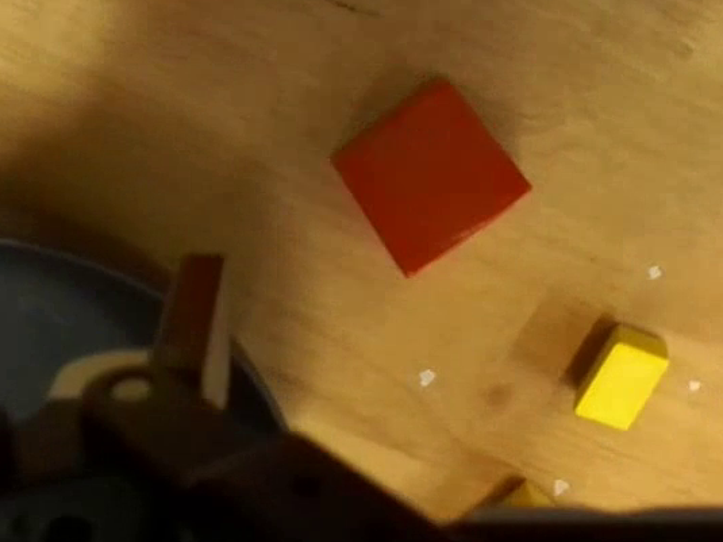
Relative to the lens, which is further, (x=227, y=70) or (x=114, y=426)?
(x=227, y=70)

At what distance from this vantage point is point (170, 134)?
0.268 metres

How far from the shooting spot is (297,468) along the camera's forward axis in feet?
0.308

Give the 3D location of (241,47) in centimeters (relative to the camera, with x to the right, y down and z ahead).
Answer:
(-3.2, -6.0, 26.2)

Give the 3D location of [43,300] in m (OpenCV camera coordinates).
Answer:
(-0.088, 0.008, 0.274)

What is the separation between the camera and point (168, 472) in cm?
9.9

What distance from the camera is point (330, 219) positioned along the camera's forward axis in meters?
0.291

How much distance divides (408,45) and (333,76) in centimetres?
2.3

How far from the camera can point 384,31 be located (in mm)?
268

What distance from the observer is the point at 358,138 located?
278 mm

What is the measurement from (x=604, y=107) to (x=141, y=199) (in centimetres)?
13.8

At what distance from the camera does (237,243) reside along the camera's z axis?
28.8cm

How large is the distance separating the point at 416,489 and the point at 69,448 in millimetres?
244

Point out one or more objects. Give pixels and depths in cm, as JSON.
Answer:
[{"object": "red wedge", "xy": [431, 176], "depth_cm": 26.4}, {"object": "small yellow block", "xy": [620, 377], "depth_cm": 31.8}]

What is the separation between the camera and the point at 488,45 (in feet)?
0.908

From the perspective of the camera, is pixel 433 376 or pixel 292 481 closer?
pixel 292 481

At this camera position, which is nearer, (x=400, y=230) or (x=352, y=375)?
(x=400, y=230)

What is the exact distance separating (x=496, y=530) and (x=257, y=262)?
8.00 inches
